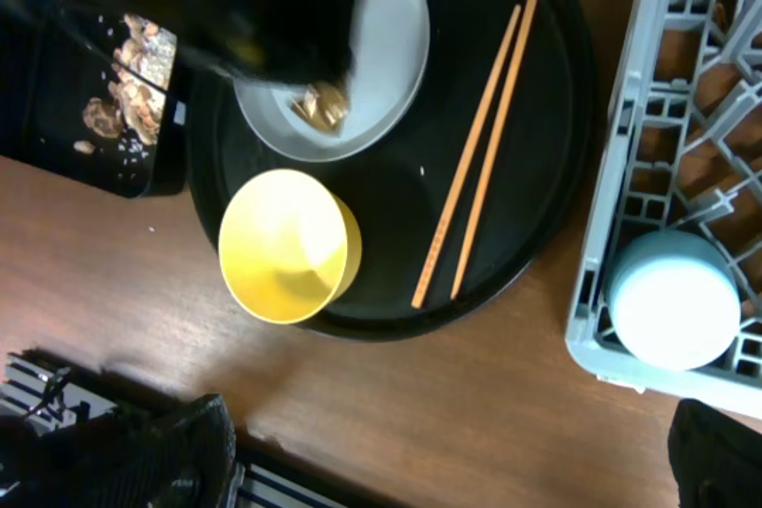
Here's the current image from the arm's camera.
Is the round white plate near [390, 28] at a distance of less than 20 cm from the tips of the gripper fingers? no
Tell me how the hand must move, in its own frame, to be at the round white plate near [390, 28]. 5.0 cm left, 8.3 cm up, 34.6 cm forward
